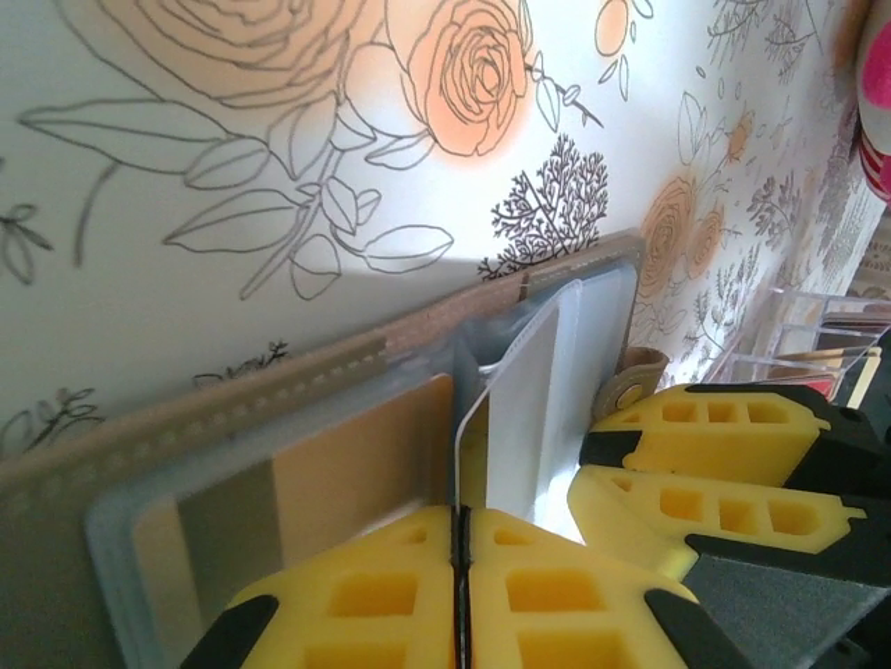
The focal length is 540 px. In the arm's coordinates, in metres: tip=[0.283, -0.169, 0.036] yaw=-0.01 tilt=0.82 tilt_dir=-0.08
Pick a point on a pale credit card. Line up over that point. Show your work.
Pale credit card: pixel (521, 406)
Going straight down, the gripper lands at: (392, 484)
Offset right in the image ≈ 0.036 m
Offset up in the image ≈ 0.001 m
Image right, in the arm's axes = (cos(yaw), sin(yaw)) = (cos(-0.01), sin(-0.01)) = (1.000, -0.010)
Image up, in the arm's axes = (-sin(yaw), cos(yaw)) = (0.010, 1.000)
Move = offset right · image right + offset up · image up = 0.036 · (1.000, -0.010) + 0.001 · (0.010, 1.000) = (0.036, 0.001) m
Goal = tip + move = (0.283, -0.169) + (0.036, 0.001) = (0.319, -0.168) m
Distance to move = √(0.036² + 0.001²) = 0.036 m
Already lined up (within 0.02 m)? 0.036 ≥ 0.02, so no
